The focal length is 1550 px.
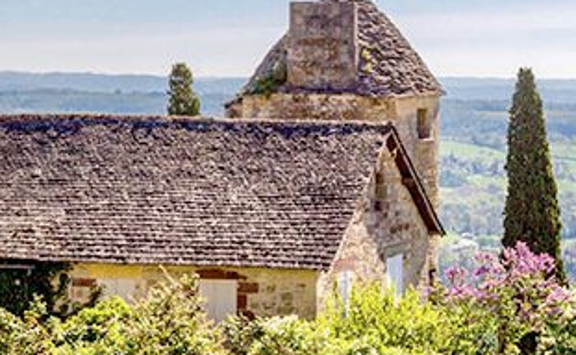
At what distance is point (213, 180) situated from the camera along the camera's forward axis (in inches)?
1279

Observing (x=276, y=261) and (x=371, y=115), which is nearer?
(x=276, y=261)

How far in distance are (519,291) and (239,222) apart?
6060 mm

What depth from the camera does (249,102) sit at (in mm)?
41722

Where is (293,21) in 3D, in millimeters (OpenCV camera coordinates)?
(147, -4202, 41740)

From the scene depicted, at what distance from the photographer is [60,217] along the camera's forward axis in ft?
104

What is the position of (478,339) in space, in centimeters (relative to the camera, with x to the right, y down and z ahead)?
(326, 277, 2637)

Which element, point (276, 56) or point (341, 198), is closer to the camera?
point (341, 198)

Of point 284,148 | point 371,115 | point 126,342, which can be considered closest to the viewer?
point 126,342

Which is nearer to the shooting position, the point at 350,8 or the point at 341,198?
the point at 341,198

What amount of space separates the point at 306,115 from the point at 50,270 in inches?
476

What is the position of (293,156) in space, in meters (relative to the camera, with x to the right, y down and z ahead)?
(0.12, -0.45, 32.87)

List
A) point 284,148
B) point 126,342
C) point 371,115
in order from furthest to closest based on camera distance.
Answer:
1. point 371,115
2. point 284,148
3. point 126,342

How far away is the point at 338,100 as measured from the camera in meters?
40.8

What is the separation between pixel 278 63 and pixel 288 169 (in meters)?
10.0

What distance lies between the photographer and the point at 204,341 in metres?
24.1

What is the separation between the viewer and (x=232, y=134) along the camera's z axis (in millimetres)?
33919

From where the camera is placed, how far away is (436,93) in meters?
43.1

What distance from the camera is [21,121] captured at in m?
35.5

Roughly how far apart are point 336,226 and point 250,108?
11.8 metres

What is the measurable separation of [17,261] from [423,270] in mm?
10430

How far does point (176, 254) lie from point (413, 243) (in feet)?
25.0

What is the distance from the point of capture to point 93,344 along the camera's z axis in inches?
925
